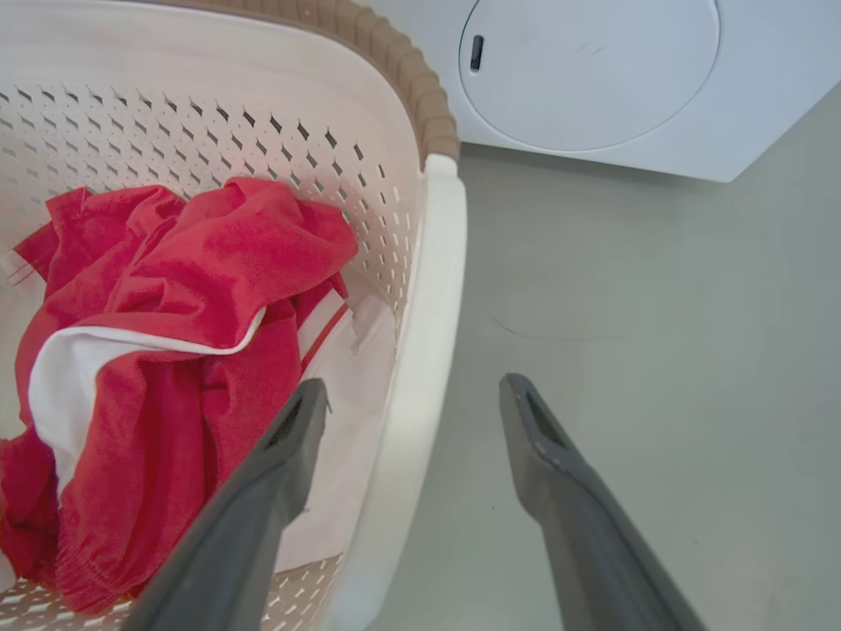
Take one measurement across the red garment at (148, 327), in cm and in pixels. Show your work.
Actual size ≈ 17.6 cm
Edge pixels: (7, 555), (242, 178)
Apparent size = √((242 − 7)² + (555 − 178)²) = 444 px
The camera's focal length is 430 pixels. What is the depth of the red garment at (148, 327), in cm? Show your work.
Depth = focal length × actual size ÷ apparent size = 430 × 17.6 ÷ 444 = 17.0 cm
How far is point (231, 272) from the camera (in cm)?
17.2
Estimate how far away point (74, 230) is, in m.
0.240
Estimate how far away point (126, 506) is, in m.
0.154
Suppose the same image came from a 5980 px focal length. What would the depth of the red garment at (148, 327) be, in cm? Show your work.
Depth = focal length × actual size ÷ apparent size = 5980 × 17.6 ÷ 444 = 237.0 cm
